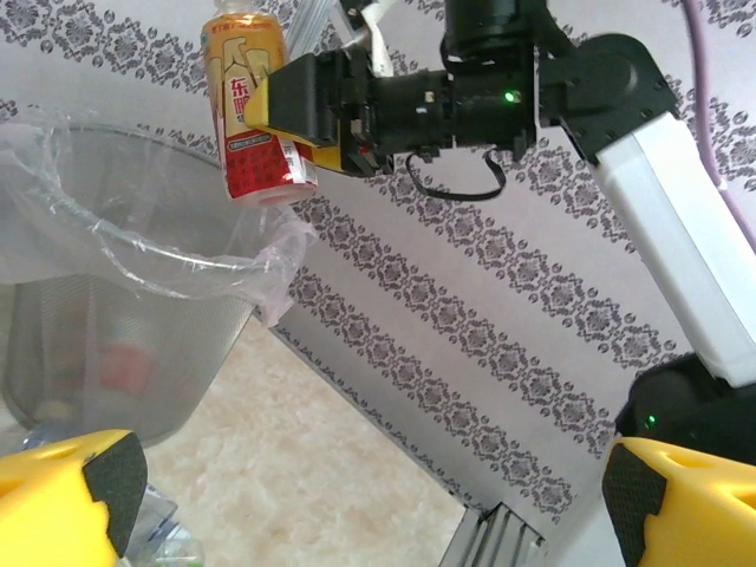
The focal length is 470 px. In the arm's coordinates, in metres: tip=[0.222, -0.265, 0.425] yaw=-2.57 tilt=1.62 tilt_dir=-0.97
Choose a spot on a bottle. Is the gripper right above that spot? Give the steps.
Bottle: pixel (268, 170)
Spot straight below the gripper: below the picture
Offset right in the picture ≈ -0.078 m
Offset up in the picture ≈ 0.284 m
Picture right, in the arm's axes = (cos(yaw), sin(yaw)) = (cos(-2.57), sin(-2.57)) = (-0.841, -0.541)
Picture up, in the arm's axes = (-sin(yaw), cos(yaw)) = (0.541, -0.841)
Move = offset right · picture right + offset up · picture up = -0.078 · (-0.841, -0.541) + 0.284 · (0.541, -0.841) = (0.219, -0.197) m
Target = tip + move = (0.222, -0.265) + (0.219, -0.197) = (0.441, -0.462) m
Distance to move = √(0.219² + (-0.197)²) = 0.295 m
Lined up (within 0.02 m)? 0.295 ≥ 0.02, so no
